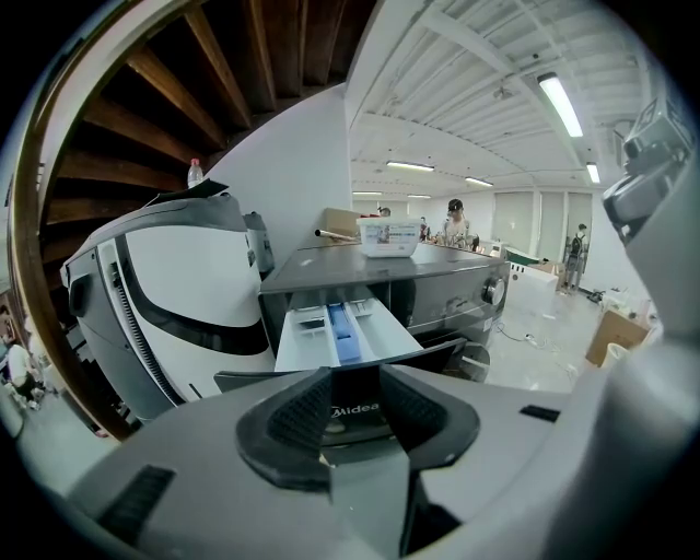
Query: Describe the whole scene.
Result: A wide fisheye view shows a gripper in front of a dark appliance whose detergent drawer is pulled out, with a white tub on top. A grey and white machine stands to the left beneath a wooden staircase. Behind them is a bright white room with strip lights, several people and scattered items on the floor.
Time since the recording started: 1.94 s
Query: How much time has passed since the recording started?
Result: 1.94 seconds
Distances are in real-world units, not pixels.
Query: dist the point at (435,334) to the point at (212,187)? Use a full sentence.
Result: A string stretched from the point at (435,334) to the point at (212,187) would measure 766mm.
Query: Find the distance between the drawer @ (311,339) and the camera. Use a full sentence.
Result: The drawer @ (311,339) sits 191mm from the camera.
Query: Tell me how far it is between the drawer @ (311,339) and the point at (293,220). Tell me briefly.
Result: Straight-line distance, the drawer @ (311,339) to the point at (293,220): 1531mm.
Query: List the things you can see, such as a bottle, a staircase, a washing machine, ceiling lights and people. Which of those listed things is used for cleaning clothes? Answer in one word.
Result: Washer
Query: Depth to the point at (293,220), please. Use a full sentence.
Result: From where the picture was taken, the point at (293,220) is about 1463mm away.
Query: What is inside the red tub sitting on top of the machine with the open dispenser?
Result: The tub on top of the machine is white, not red, and its contents can't be made out.
